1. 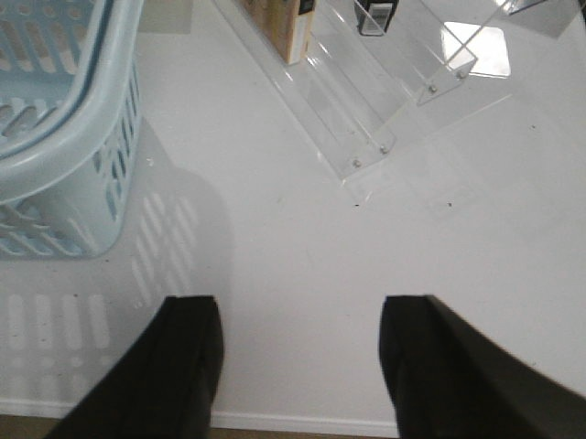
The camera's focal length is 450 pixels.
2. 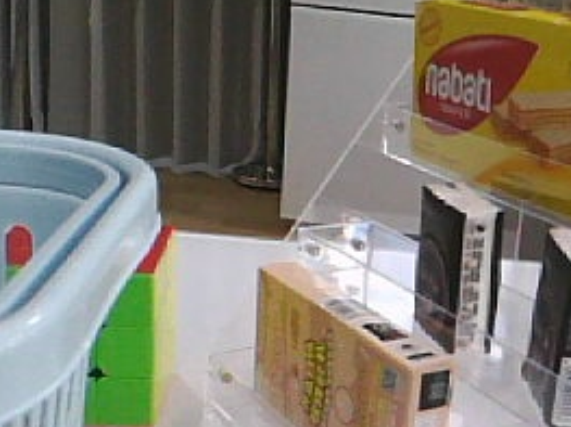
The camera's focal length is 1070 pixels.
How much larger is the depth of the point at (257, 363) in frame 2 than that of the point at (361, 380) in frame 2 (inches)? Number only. 3.9
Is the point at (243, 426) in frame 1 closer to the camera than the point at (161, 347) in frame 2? Yes
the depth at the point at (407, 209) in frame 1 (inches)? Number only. 16.1
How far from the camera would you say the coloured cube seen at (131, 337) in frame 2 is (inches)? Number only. 22.2
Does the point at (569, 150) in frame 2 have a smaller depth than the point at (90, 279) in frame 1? No
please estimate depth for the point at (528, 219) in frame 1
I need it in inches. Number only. 16.5
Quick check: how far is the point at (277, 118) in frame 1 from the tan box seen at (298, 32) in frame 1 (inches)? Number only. 3.3
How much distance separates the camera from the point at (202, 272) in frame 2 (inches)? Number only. 32.7
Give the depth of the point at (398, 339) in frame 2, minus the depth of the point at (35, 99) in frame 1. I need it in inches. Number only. 3.2
